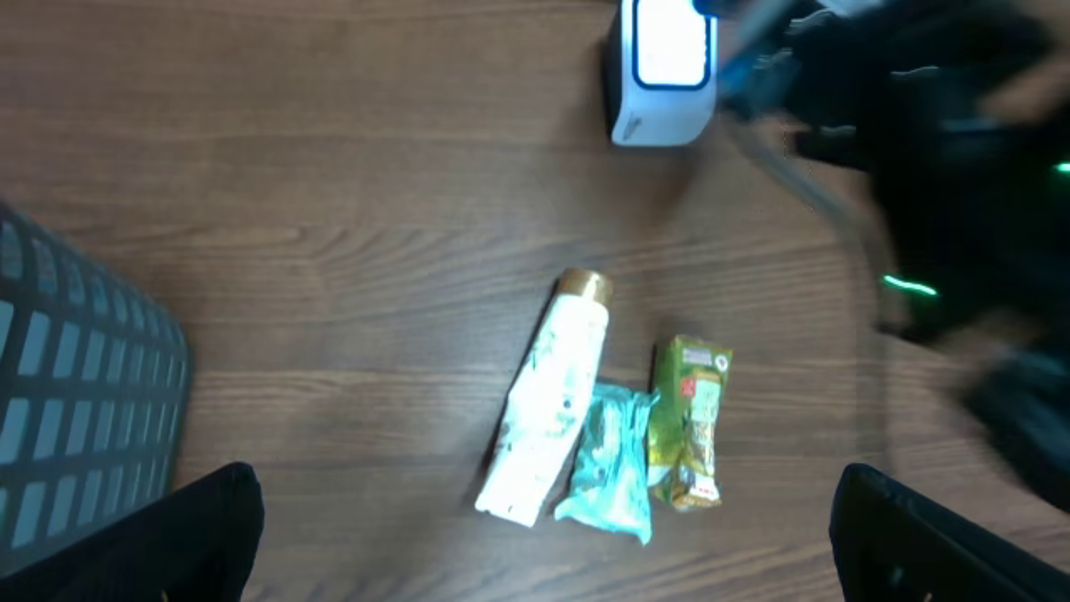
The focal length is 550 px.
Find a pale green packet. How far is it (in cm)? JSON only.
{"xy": [607, 502], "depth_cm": 42.5}
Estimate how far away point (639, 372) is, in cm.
48.8
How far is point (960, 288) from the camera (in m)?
0.213
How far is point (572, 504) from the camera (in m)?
0.425
